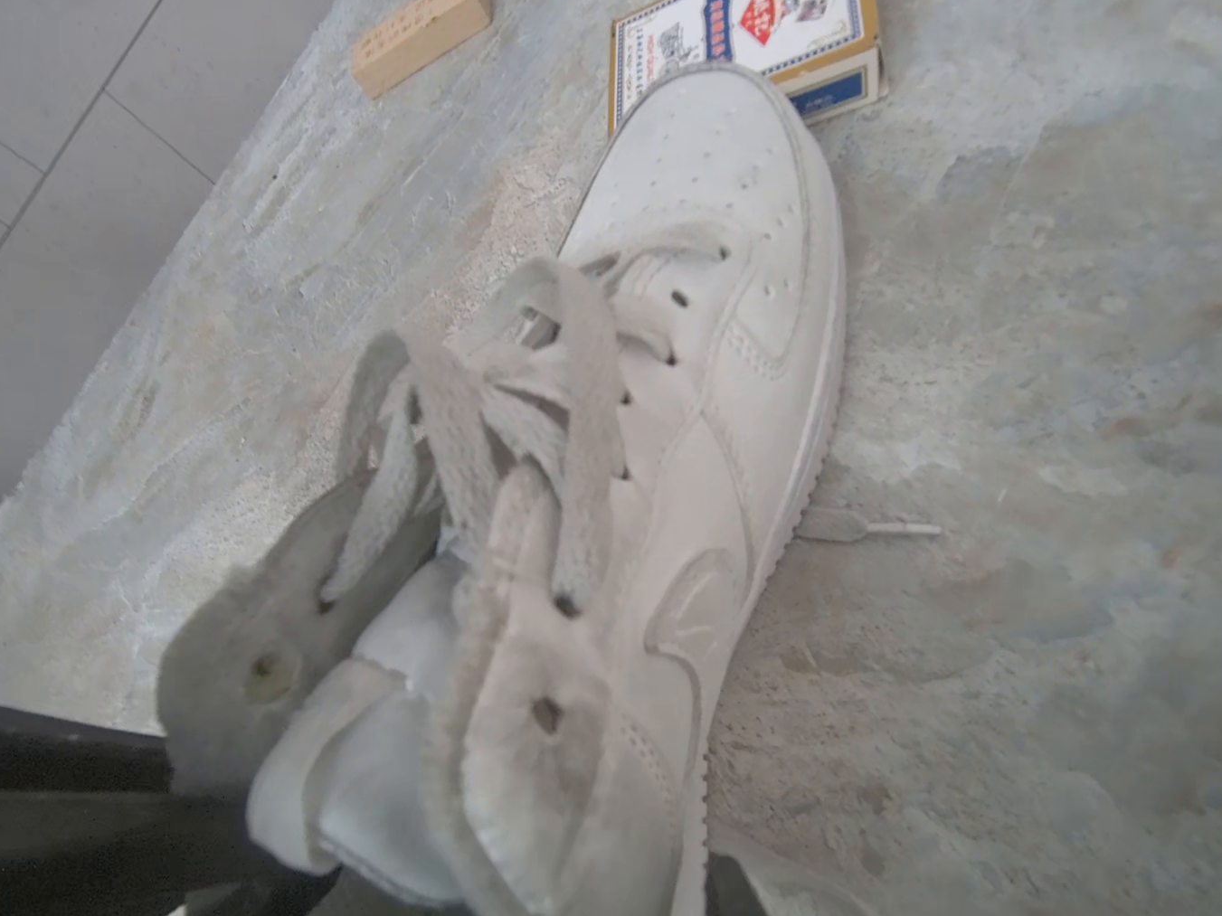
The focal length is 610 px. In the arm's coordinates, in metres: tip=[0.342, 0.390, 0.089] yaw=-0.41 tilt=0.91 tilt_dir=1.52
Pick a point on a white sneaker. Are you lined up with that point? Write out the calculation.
White sneaker: pixel (650, 420)
Where the gripper would land if it went straight down: (738, 849)
Offset right in the image: about 0.005 m, ignoring height (the point only appears left of the landing spot because of the viewpoint)
Offset up in the image: about 0.076 m
Image right, in the arm's axes = (cos(yaw), sin(yaw)) = (cos(-0.41), sin(-0.41)) = (0.917, -0.399)
Image up, in the arm's axes = (-sin(yaw), cos(yaw)) = (0.399, 0.917)
Move = offset right * image right + offset up * image up = 0.005 * (0.917, -0.399) + 0.076 * (0.399, 0.917) = (0.035, 0.068) m
New position = tip + move = (0.342, 0.390) + (0.035, 0.068) = (0.377, 0.458) m
Length of the move = sqrt(0.035^2 + 0.068^2) = 0.076 m
Lined up (within 0.02 m)? 0.076 >= 0.02, so no
